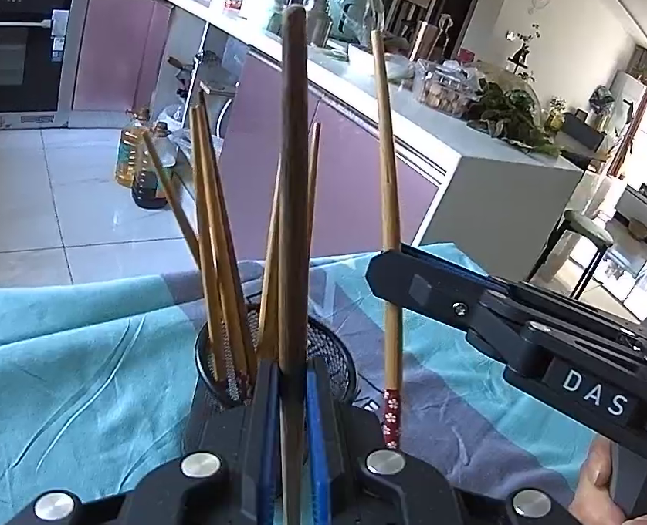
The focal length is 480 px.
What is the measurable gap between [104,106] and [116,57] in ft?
0.878

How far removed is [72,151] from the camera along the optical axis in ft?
6.338

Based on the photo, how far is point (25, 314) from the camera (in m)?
0.297

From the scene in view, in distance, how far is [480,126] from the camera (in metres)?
1.024

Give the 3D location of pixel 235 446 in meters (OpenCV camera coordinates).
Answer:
(-0.016, 0.035, 0.085)

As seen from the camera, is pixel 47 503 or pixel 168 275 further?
pixel 168 275

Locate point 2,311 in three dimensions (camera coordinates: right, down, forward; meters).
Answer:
(-0.234, 0.037, 0.291)

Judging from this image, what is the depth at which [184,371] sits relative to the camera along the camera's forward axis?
32.8 centimetres

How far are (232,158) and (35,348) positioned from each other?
1241 mm

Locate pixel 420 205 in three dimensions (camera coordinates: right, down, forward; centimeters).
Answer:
(17.9, -10.5, 86.3)

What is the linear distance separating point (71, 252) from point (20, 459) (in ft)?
4.500

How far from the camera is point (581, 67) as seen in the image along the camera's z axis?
16.387 feet

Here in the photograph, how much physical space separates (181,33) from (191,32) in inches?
4.63

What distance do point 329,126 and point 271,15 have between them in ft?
1.906

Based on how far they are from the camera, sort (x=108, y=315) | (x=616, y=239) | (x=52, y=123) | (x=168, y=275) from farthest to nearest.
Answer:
1. (x=616, y=239)
2. (x=52, y=123)
3. (x=168, y=275)
4. (x=108, y=315)

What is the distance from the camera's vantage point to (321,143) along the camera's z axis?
1.085m

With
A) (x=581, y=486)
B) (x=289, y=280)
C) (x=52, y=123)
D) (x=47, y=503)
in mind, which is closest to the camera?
(x=47, y=503)

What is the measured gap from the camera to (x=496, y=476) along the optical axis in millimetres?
338

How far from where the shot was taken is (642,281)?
365.7 cm

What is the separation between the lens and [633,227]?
4.056 meters

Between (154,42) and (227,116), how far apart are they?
0.787 meters

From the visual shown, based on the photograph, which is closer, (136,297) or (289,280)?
(289,280)

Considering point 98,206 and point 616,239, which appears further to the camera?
point 616,239
